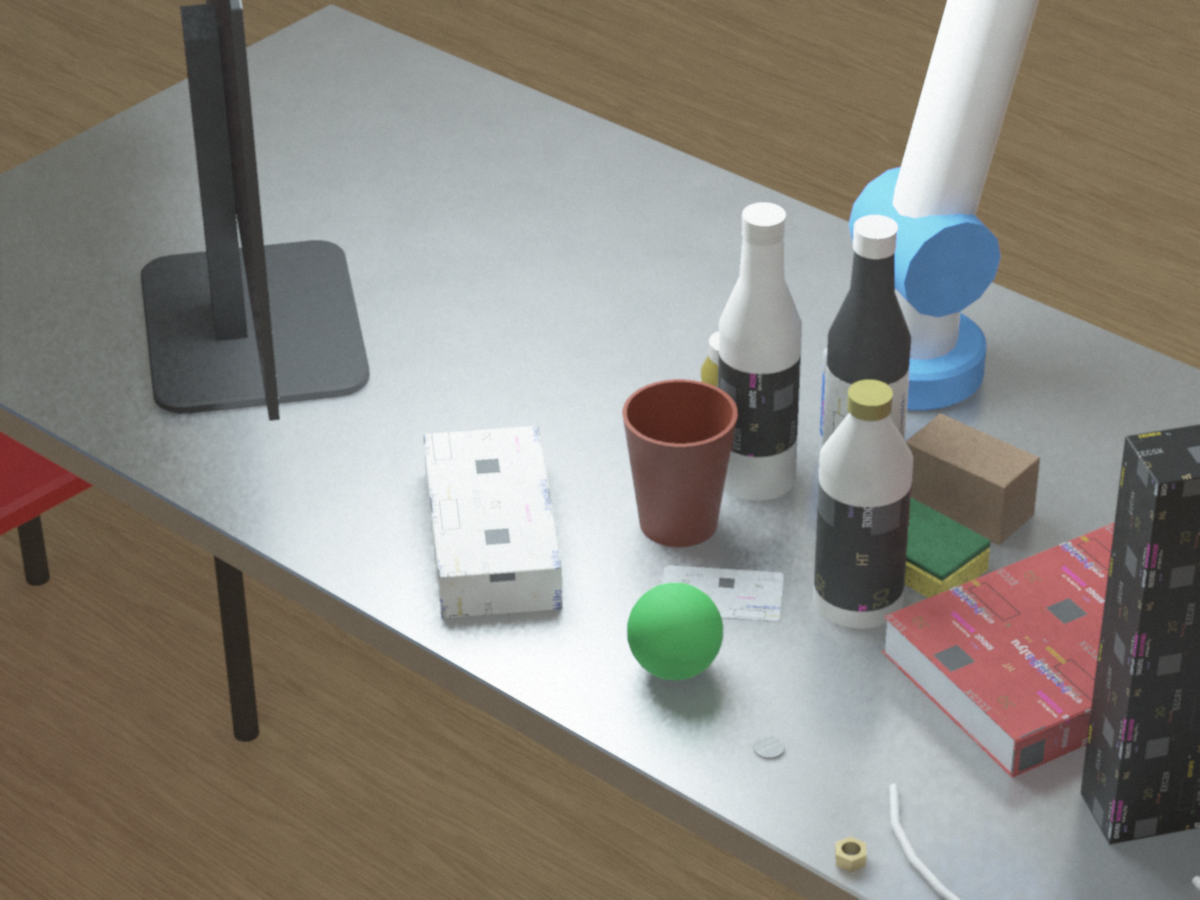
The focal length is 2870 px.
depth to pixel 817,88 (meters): 4.24
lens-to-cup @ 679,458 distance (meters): 2.03
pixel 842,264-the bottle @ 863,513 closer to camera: bottle @ 863,513
